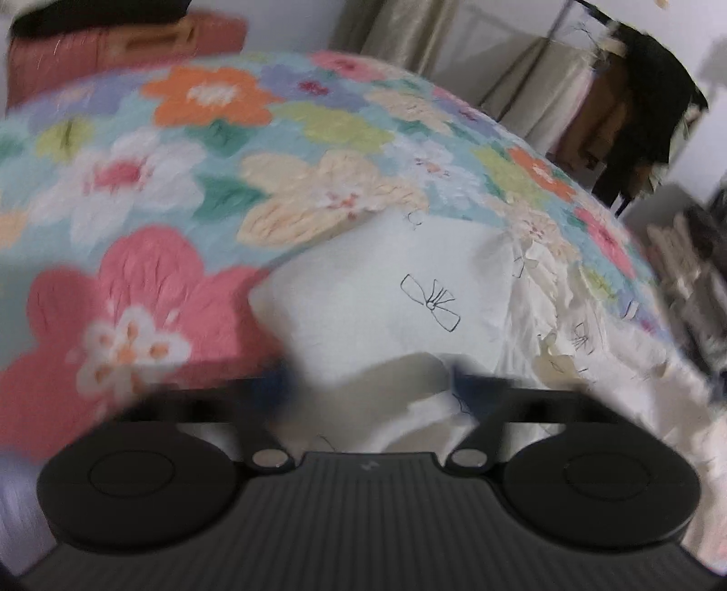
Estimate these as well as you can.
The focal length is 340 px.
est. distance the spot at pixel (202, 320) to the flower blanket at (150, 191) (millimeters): 108
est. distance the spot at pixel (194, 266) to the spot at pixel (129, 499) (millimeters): 142
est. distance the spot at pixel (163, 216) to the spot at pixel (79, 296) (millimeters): 74
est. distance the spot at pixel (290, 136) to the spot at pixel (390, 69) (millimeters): 506
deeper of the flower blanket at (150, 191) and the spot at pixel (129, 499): flower blanket at (150, 191)
